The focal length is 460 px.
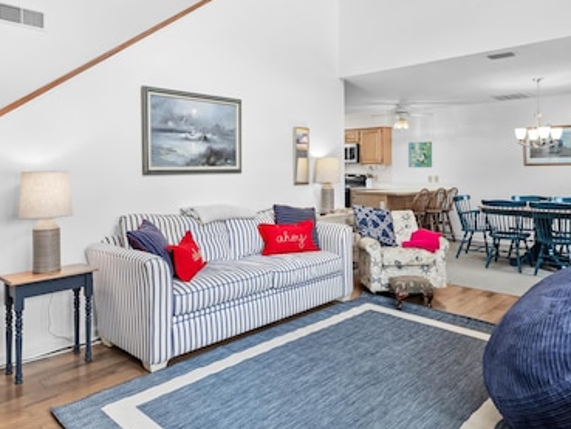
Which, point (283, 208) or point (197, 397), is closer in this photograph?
point (197, 397)

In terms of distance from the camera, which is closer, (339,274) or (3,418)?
(3,418)

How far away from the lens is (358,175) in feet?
29.9

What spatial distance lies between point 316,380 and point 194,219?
1867mm

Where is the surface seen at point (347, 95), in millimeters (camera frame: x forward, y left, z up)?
(6655, -936, 1786)

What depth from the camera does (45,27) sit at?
13.4 ft

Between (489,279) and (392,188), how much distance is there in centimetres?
380

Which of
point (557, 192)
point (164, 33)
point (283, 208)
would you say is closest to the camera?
point (164, 33)

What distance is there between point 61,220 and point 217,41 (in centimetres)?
214

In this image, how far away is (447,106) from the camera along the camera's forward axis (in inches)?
305

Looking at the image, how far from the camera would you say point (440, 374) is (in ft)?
9.14

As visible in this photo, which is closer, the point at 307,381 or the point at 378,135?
the point at 307,381

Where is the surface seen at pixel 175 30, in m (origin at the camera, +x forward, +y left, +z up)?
(3.97, 0.96, 1.63)

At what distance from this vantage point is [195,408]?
251 cm

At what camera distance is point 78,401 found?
2639 millimetres

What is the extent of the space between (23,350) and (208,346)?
3.99ft

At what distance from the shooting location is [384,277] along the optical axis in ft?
14.7

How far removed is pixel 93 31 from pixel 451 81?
4.14 m

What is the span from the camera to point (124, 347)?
3204mm

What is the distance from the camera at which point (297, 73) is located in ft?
16.7

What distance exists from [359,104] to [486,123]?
84.7 inches

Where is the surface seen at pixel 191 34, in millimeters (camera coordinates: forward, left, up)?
(4082, 847, 1633)

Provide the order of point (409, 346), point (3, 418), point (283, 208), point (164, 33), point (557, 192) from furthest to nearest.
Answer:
point (557, 192) → point (283, 208) → point (164, 33) → point (409, 346) → point (3, 418)
